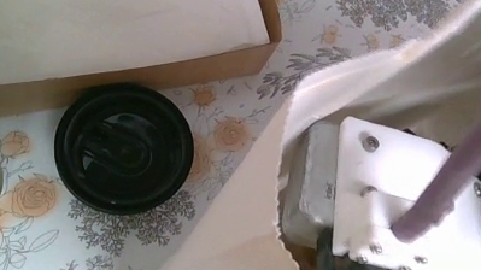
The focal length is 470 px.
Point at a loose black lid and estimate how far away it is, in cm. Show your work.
Position in the image: (125, 147)
Endpoints: (54, 149), (193, 149)
Apparent size = 193 - 54 = 139 px
Physical size ≈ 9.0 cm
Distance from the camera = focal length * physical size / apparent size = 470 * 9.0 / 139 = 30.4 cm
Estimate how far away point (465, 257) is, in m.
0.167
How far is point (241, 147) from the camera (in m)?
0.385
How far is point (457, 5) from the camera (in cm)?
52.5
